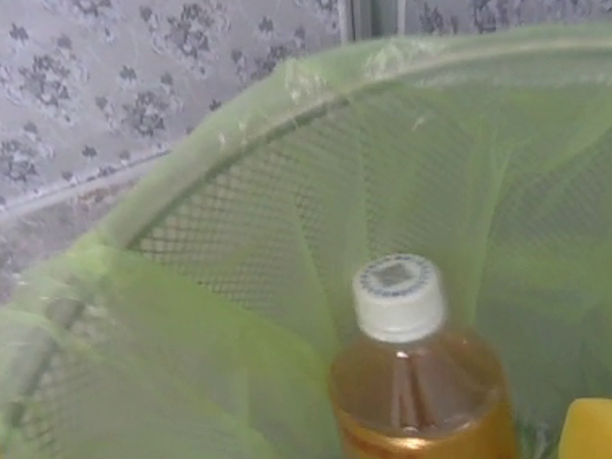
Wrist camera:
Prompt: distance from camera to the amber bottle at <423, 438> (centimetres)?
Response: 23.6

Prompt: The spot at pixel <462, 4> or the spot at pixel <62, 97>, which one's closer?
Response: spot at pixel <462, 4>

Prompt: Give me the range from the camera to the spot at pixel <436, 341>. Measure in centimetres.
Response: 23.4

